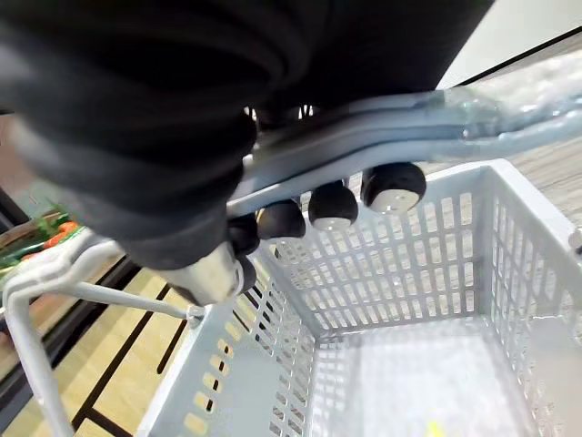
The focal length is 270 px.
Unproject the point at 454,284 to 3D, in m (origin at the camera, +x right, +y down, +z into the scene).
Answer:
(0.178, 0.059, 0.292)

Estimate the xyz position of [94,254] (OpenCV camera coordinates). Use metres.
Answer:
(-0.072, 0.010, 0.105)

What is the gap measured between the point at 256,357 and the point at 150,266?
22.9 cm

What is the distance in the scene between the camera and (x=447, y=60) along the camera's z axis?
65 mm

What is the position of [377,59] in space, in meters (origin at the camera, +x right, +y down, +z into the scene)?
(0.021, -0.037, 0.061)

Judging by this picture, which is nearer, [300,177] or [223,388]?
[300,177]

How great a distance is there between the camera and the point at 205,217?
64 millimetres

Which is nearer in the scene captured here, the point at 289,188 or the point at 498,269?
the point at 289,188

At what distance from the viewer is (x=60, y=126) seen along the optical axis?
0.042 m

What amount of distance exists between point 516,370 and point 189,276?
31.1 centimetres

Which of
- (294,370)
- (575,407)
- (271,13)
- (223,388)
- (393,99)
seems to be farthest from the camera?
(294,370)

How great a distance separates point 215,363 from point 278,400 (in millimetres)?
100

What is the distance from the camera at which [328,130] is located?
7.4 centimetres

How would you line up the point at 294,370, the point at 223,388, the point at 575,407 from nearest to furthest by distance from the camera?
the point at 575,407 → the point at 223,388 → the point at 294,370

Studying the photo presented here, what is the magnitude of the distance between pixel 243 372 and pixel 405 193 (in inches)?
8.92

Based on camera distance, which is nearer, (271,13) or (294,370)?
(271,13)

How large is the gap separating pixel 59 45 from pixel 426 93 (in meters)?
0.075

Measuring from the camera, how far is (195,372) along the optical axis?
8.05 inches

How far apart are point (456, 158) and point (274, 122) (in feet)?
0.185

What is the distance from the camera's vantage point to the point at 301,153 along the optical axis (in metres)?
0.077

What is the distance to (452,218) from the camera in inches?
9.92

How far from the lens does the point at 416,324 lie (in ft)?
1.085

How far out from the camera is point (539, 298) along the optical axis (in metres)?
0.174
